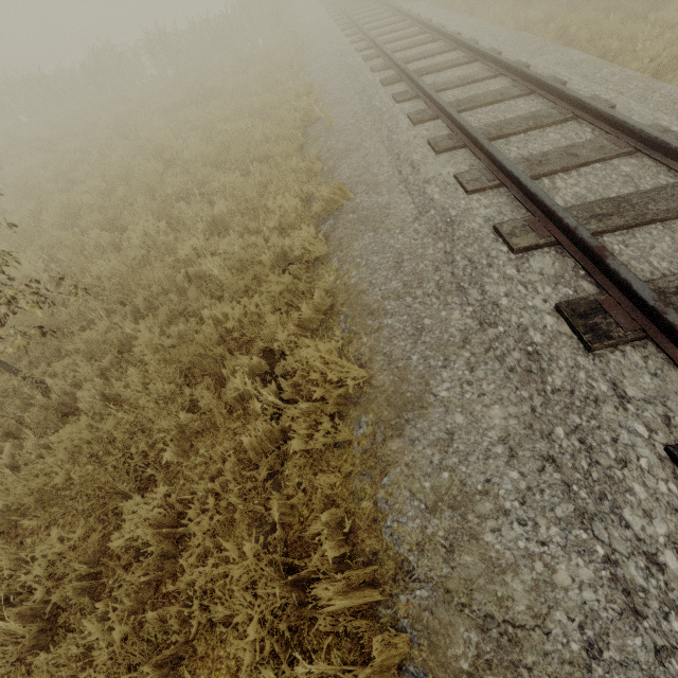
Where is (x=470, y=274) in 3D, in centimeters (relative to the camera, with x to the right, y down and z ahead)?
(130, -63, 335)

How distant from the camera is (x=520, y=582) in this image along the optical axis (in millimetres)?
1886

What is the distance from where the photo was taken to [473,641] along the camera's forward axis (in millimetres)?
1790

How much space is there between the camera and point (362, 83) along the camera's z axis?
7.93 meters

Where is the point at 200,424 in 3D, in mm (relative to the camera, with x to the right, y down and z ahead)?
(-1439, 888, 3529)

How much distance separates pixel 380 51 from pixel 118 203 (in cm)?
760

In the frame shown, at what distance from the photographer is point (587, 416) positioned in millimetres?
2242

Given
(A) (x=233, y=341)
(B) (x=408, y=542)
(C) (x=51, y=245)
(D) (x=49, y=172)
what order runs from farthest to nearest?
1. (D) (x=49, y=172)
2. (C) (x=51, y=245)
3. (A) (x=233, y=341)
4. (B) (x=408, y=542)

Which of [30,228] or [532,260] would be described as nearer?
[532,260]

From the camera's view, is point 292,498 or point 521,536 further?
point 292,498

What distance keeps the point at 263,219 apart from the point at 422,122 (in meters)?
3.18

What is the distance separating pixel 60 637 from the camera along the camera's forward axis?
2391 mm

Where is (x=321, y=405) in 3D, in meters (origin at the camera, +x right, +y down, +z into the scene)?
(-0.16, 0.61, 3.12)

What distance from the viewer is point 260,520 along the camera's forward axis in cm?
286

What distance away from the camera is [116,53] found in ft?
50.2

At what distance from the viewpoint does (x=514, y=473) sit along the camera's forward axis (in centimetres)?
223

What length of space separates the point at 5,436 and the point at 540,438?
537 cm

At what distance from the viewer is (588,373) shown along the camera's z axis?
7.88ft

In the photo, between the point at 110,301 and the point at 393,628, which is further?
the point at 110,301

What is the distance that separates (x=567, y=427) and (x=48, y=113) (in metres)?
21.0

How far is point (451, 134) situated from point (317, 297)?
11.2ft

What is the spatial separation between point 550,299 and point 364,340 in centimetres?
164

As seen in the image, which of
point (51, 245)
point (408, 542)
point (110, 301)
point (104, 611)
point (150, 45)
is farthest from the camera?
point (150, 45)
